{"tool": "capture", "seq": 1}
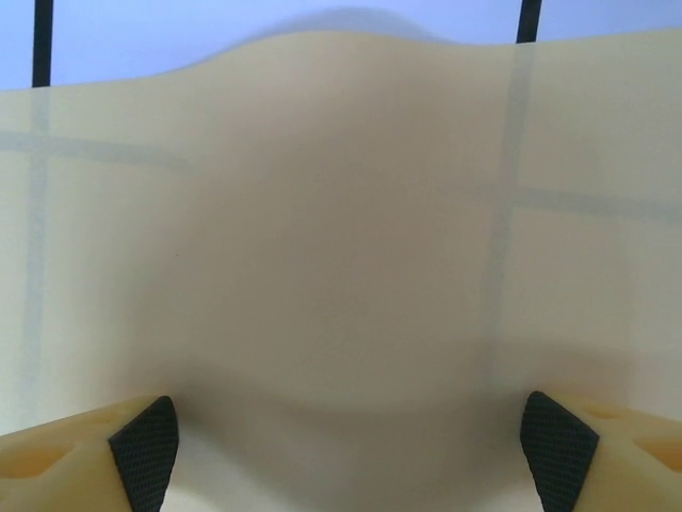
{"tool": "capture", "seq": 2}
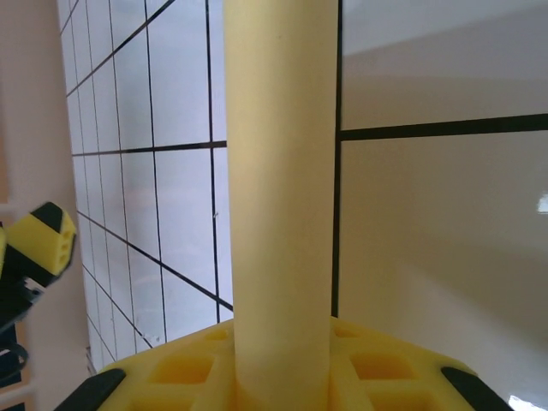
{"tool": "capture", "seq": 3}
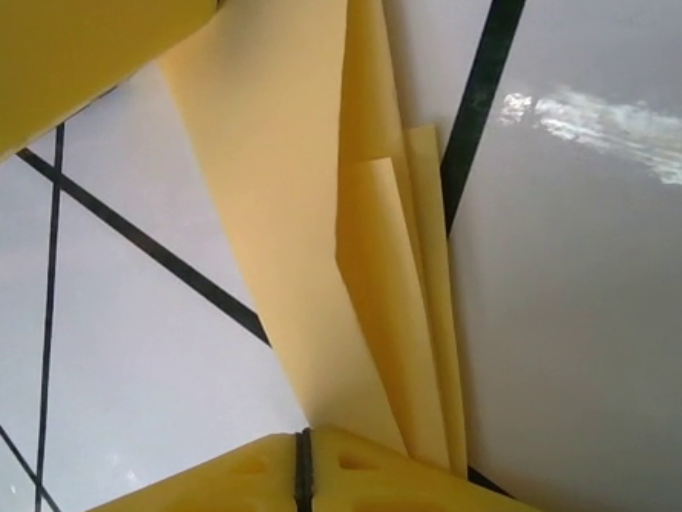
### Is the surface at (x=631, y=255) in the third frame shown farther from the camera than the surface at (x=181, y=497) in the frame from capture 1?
no

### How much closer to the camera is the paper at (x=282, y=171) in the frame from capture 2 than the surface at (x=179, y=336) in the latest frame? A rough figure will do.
7 centimetres

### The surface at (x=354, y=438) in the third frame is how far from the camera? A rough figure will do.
9 centimetres

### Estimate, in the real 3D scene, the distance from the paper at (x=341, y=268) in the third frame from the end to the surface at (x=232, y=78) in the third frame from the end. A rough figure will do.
5 centimetres

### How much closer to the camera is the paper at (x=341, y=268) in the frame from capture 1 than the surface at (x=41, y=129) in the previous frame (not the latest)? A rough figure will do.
50 centimetres

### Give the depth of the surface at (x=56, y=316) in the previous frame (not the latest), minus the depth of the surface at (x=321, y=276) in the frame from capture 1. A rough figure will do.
55 centimetres

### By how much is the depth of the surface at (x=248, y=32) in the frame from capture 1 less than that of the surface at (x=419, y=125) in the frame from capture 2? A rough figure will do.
2 centimetres

